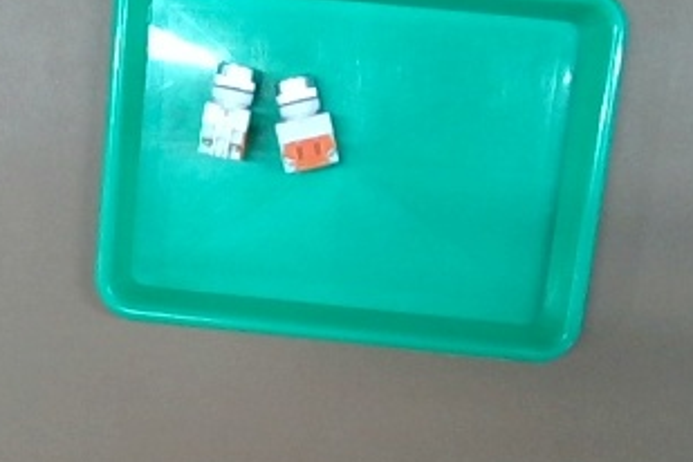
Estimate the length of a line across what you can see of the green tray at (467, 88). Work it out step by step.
Actual size ~ 33.4 cm
Opposite edges: (108, 132), (603, 177)
Size in pixels = sqrt((603 - 108)**2 + (177 - 132)**2) = 497 px
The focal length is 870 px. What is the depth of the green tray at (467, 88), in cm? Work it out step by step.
Distance = focal length * actual size / size in pixels = 870 * 33.4 / 497 = 58.5 cm
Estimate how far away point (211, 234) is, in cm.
62.2
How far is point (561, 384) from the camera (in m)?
0.624
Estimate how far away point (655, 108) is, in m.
0.592
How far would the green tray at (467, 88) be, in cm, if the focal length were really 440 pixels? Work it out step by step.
Distance = focal length * actual size / size in pixels = 440 * 33.4 / 497 = 29.6 cm
